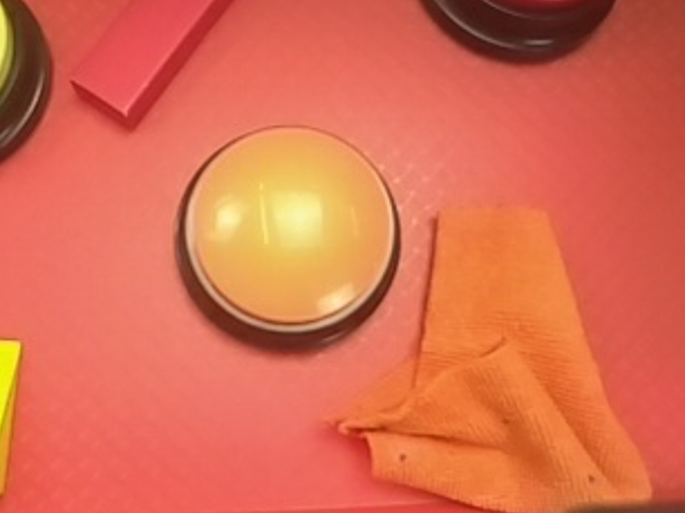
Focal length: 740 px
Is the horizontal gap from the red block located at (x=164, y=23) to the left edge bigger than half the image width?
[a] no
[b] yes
a
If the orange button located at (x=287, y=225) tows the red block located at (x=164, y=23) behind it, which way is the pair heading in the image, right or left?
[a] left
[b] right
b
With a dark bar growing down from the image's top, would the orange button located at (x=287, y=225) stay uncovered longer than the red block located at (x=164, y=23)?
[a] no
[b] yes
b
